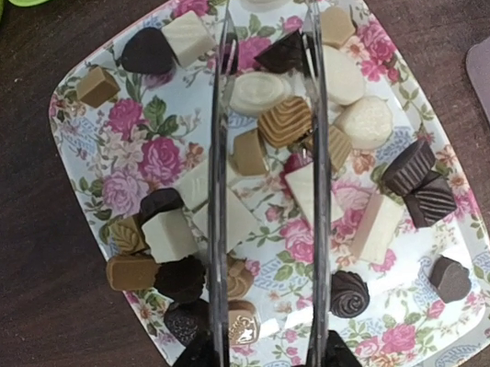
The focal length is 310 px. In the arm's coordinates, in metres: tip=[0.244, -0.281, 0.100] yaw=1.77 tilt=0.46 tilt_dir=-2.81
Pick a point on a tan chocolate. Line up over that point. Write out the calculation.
Tan chocolate: pixel (96, 87)
Spot straight below the gripper: (275, 279)
Gap right in the picture ≈ -0.110 m
Gap up in the picture ≈ 0.114 m
Picture right, in the arm's axes = (cos(yaw), sin(yaw)) = (cos(1.77), sin(1.77)) = (-0.198, 0.980)
Picture up, in the arm's axes = (-sin(yaw), cos(yaw)) = (-0.980, -0.198)
Move = gap right × picture right + gap up × picture up = -0.110 × (-0.198, 0.980) + 0.114 × (-0.980, -0.198) = (-0.090, -0.130) m
New position = tip + move = (0.244, -0.281) + (-0.090, -0.130) = (0.154, -0.411) m
Length of the move = √((-0.090)² + (-0.130)²) = 0.158 m
Lined up before moving (within 0.02 m)? 0.158 ≥ 0.02, so no
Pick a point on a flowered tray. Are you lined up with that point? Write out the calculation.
Flowered tray: pixel (128, 148)
Spot straight below the gripper: (275, 279)
Gap right in the picture ≈ -0.094 m
Gap up in the picture ≈ 0.078 m
Picture right, in the arm's axes = (cos(yaw), sin(yaw)) = (cos(1.77), sin(1.77)) = (-0.198, 0.980)
Picture up, in the arm's axes = (-sin(yaw), cos(yaw)) = (-0.980, -0.198)
Move = gap right × picture right + gap up × picture up = -0.094 × (-0.198, 0.980) + 0.078 × (-0.980, -0.198) = (-0.058, -0.108) m
New position = tip + move = (0.244, -0.281) + (-0.058, -0.108) = (0.186, -0.389) m
Length of the move = √((-0.058)² + (-0.108)²) = 0.123 m
Lined up (within 0.02 m)? 0.123 ≥ 0.02, so no
